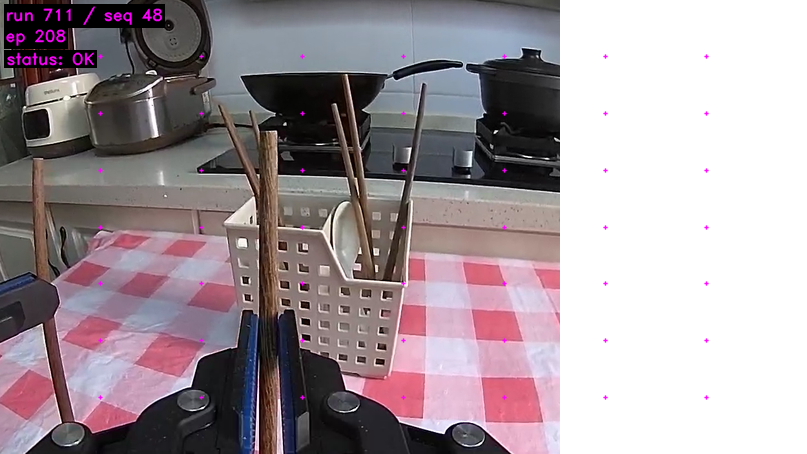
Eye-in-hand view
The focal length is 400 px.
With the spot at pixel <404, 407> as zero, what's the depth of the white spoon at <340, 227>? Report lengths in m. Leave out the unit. 0.059
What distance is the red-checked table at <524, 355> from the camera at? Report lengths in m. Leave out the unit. 0.341
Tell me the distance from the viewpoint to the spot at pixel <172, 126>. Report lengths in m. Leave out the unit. 0.921
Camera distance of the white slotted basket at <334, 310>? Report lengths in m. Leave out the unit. 0.324
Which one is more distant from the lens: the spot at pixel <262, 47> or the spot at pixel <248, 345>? spot at pixel <262, 47>
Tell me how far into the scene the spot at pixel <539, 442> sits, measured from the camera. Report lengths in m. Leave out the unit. 0.242
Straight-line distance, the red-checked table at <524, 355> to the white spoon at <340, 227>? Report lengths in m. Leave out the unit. 0.239
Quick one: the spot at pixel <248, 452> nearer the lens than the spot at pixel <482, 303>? yes
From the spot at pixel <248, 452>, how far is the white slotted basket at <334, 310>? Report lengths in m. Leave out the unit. 0.259
